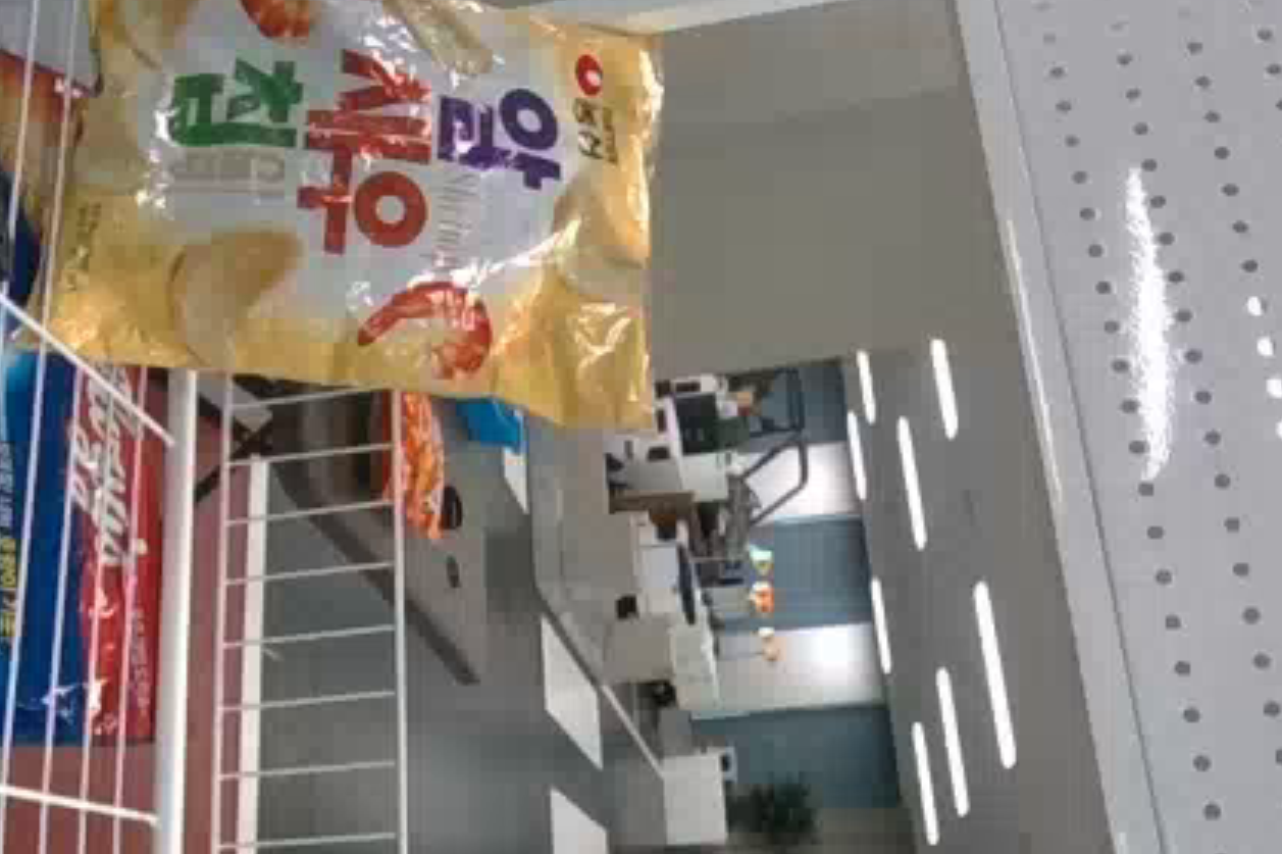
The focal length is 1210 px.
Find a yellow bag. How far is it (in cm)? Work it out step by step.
Pixel: (341, 182)
Opposite edges: (79, 143), (646, 223)
Apparent span = √((646 - 79)² + (223 - 143)²) = 573 px
Physical span ≈ 22.2 cm
Depth = focal length · physical span / apparent span = 1210 · 22.2 / 573 = 46.9 cm
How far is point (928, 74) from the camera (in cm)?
183.8
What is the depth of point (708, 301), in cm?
226.5
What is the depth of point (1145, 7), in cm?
47.0
